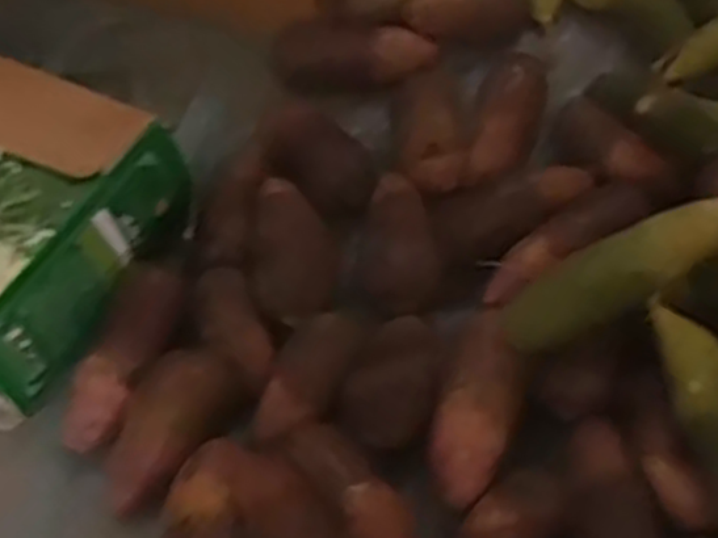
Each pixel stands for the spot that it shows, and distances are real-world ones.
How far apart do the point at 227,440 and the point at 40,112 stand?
358 millimetres

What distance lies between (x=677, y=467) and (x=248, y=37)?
67.1 cm

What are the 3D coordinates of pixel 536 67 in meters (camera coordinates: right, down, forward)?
(0.183, -0.207, 1.001)

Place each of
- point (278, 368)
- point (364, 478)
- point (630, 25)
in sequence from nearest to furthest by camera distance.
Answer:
point (364, 478)
point (278, 368)
point (630, 25)

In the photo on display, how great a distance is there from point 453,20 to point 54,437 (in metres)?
0.587

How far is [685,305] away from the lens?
771mm

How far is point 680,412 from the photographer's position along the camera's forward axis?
72.6 cm

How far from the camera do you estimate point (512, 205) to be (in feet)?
2.956

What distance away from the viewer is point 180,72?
1151mm

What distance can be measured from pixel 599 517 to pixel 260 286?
363 mm

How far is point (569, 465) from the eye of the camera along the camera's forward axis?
75.8cm

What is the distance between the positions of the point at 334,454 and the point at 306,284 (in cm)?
18.8

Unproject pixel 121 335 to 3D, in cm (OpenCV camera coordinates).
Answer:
(-21.5, 6.0, 90.1)

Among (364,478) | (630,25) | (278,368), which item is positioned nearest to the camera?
(364,478)

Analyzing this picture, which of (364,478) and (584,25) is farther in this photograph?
(584,25)

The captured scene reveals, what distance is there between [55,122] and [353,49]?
0.329m

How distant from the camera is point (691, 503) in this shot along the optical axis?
715 mm

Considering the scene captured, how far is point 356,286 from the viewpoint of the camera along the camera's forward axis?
89.1 cm

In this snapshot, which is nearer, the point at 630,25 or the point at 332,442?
the point at 332,442

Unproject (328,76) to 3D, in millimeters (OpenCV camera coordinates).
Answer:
(-33, -213, 1093)

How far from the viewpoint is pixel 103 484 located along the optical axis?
0.834 m

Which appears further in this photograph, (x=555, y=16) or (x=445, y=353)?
(x=555, y=16)

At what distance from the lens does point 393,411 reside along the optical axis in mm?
790
